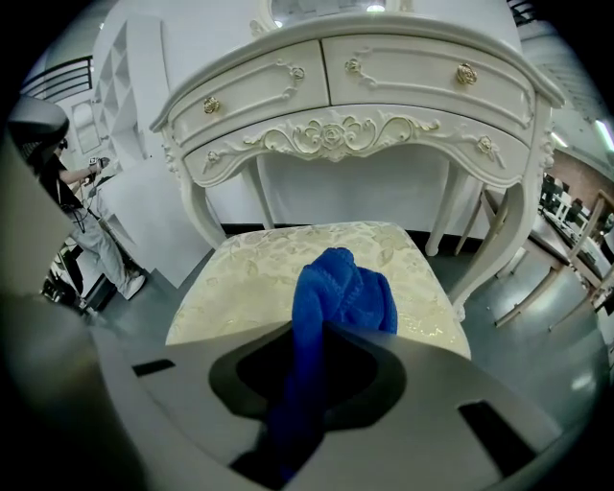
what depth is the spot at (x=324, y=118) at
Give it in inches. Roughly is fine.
Approximately 7 in
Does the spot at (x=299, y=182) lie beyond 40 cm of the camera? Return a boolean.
True
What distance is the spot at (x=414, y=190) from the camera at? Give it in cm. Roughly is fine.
Approximately 57 cm
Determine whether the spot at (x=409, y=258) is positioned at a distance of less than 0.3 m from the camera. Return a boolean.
True
